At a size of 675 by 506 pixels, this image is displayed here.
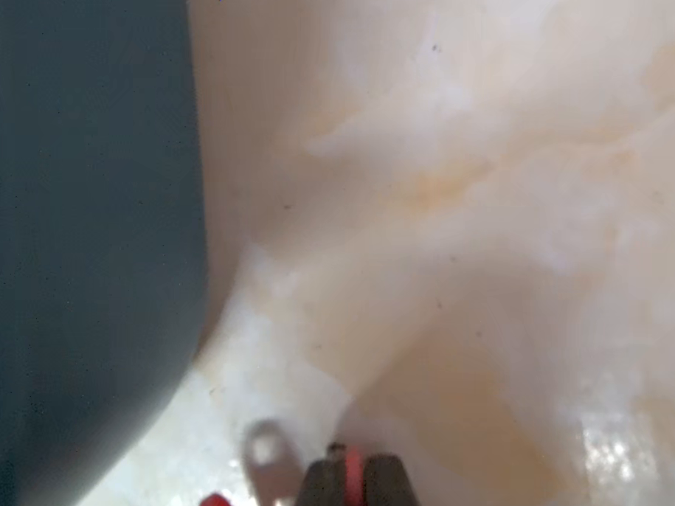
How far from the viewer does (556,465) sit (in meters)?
0.095

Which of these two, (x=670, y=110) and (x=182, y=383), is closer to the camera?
(x=670, y=110)

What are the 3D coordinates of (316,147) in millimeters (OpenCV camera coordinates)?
(-4, -20, 98)

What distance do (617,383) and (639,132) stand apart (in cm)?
4.3

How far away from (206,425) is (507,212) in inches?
2.90

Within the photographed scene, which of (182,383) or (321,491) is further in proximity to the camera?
(182,383)

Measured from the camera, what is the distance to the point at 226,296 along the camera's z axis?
104 millimetres

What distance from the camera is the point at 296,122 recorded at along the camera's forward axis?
0.323ft

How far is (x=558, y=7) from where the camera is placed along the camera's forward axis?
8.8 cm

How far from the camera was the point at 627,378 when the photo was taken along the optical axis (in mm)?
91

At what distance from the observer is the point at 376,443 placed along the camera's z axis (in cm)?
10.1

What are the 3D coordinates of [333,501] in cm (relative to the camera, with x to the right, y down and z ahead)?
(-0.1, 3.7, 8.2)

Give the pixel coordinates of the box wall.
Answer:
(67, 127)

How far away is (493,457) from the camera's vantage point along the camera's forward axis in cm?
9.7

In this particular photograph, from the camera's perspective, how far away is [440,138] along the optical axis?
0.094 m

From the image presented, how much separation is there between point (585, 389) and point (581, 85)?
52mm
